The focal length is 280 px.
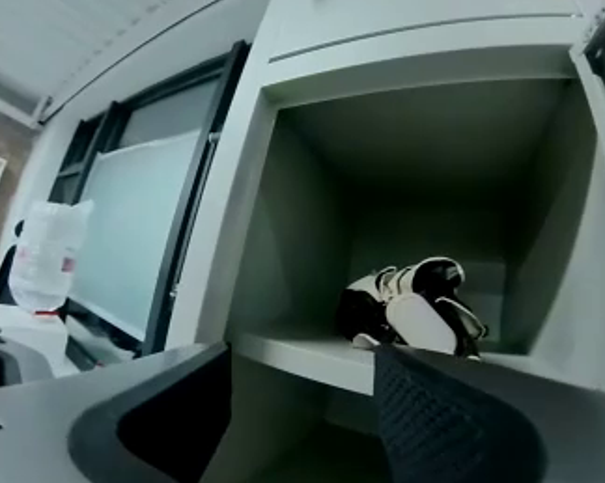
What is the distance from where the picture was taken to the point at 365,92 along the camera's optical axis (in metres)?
0.202

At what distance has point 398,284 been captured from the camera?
212 mm

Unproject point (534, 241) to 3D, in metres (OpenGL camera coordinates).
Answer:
(0.274, -0.007, -0.278)

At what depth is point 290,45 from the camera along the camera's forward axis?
21.8 cm

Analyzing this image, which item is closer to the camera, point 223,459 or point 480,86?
point 480,86

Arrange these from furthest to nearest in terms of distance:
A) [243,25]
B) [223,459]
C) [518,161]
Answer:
[243,25] > [518,161] > [223,459]

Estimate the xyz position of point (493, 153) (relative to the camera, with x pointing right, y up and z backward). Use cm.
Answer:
(22.3, 9.6, -27.8)

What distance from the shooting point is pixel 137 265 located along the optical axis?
148.0 cm

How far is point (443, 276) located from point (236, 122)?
209mm

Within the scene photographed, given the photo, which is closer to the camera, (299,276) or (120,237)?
(299,276)

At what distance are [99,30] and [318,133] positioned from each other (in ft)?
9.095

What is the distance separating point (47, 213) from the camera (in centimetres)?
92.3

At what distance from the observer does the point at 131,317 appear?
139.3 cm

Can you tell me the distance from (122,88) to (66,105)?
1.059 m

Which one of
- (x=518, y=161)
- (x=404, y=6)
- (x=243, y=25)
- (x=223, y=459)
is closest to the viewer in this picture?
(x=404, y=6)

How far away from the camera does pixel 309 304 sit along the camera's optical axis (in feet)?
1.196

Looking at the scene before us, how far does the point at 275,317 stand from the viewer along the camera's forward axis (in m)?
0.295

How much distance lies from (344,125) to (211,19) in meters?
1.838

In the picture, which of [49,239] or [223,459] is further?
[49,239]

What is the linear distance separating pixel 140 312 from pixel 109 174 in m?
1.279

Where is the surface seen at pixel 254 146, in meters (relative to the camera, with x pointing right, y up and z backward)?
(-0.041, 0.080, -0.226)

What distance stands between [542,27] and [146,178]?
6.481 feet

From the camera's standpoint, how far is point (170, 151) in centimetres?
163.3
